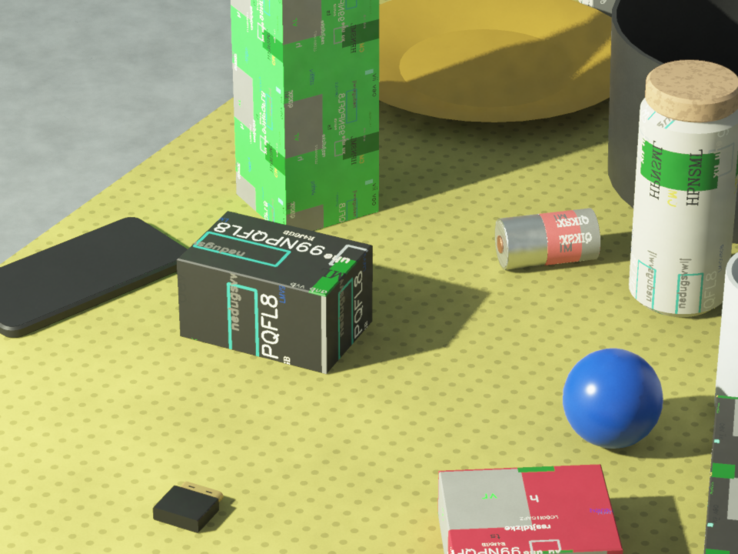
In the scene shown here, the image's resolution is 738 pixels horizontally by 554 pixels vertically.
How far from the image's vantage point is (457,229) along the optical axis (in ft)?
5.38

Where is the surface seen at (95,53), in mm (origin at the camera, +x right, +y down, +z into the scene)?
(-389, -318, 3560)

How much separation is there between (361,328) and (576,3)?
469mm

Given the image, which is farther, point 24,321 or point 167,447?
point 24,321

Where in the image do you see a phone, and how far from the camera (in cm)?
[83,274], 157.4 cm

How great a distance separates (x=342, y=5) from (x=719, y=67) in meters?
0.24

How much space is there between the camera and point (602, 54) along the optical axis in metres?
1.83

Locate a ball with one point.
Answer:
(613,398)

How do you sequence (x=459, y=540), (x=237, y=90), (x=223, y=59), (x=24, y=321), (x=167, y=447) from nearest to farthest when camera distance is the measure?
(x=459, y=540) < (x=167, y=447) < (x=24, y=321) < (x=237, y=90) < (x=223, y=59)

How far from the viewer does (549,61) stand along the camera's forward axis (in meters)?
1.84

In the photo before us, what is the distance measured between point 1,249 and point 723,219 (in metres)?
1.71

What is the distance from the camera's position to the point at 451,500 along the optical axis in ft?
4.38

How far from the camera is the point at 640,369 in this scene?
1.40 m

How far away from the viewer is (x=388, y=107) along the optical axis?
5.863 ft

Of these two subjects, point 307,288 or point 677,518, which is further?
point 307,288

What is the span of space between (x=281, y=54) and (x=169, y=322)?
181mm

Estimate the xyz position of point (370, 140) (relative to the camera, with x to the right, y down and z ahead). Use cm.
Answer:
(0.1, -8.9, 162.6)

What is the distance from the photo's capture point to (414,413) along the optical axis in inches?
57.33

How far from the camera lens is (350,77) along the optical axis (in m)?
1.59
